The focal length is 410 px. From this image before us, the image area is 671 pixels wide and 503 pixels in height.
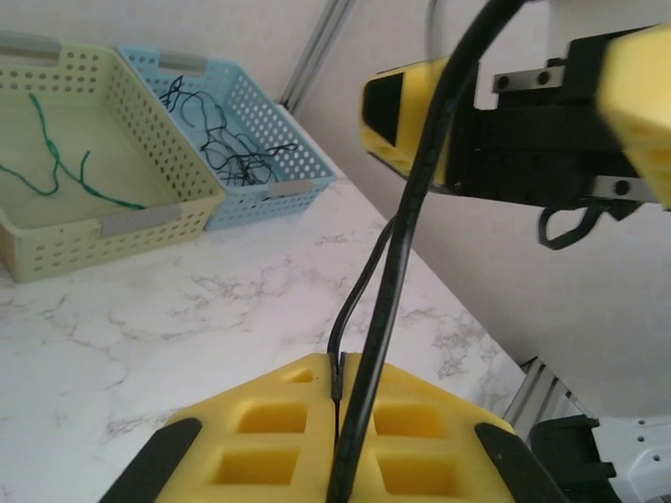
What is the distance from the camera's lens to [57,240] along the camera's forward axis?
346mm

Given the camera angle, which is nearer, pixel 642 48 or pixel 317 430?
pixel 317 430

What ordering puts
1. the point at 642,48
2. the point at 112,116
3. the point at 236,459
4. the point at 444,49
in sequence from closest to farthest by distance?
1. the point at 236,459
2. the point at 642,48
3. the point at 112,116
4. the point at 444,49

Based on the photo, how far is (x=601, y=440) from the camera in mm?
388

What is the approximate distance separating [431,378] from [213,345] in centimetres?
30.0

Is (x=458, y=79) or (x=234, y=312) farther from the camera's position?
(x=234, y=312)

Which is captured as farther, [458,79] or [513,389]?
[513,389]

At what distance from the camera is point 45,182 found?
1.469 ft

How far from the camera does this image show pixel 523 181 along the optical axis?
179 mm

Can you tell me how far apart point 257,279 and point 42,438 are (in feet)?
0.88

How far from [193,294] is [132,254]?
7.8 centimetres

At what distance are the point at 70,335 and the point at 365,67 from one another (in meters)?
0.69

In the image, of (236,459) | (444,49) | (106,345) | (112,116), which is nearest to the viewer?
(236,459)

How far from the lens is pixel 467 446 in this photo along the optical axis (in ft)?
0.19

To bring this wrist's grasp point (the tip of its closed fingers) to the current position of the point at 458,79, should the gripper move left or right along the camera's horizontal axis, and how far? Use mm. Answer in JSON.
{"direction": "right", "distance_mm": 20}

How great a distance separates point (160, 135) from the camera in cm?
51.2

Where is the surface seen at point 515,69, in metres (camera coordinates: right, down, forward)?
(0.286, -0.285, 0.638)

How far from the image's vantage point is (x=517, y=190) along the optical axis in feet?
0.59

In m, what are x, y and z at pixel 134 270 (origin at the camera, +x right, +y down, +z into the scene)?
(-0.214, 0.022, 0.438)

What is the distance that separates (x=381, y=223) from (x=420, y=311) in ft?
0.62

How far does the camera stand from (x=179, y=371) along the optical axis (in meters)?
0.39

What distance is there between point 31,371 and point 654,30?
1.393ft

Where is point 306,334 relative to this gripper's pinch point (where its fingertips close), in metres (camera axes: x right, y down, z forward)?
(-0.034, 0.073, 0.404)

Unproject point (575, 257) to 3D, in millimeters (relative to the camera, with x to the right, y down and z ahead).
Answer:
(388, 11, 651)

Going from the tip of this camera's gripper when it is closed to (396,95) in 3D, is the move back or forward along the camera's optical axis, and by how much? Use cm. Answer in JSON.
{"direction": "forward", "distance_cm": 6.3}

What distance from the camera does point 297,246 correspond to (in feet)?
1.96

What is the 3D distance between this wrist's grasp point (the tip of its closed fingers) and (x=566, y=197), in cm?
12.7
